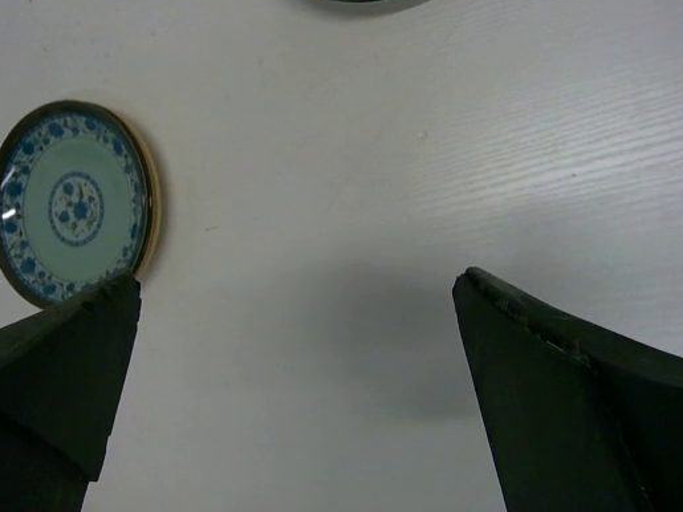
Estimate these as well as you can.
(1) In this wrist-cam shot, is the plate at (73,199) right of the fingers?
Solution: No.
